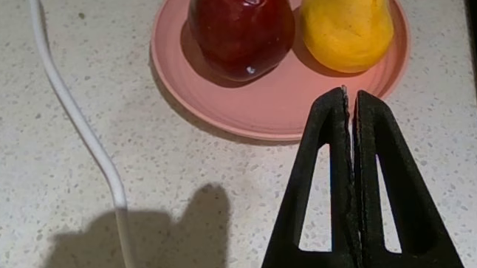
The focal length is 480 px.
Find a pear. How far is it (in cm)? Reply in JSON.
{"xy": [344, 7], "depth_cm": 31.7}
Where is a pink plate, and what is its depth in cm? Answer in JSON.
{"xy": [258, 108], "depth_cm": 34.0}
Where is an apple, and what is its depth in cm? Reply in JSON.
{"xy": [242, 27], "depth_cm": 31.0}
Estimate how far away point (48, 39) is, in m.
0.371
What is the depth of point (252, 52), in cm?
32.2
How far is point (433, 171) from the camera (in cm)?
32.3
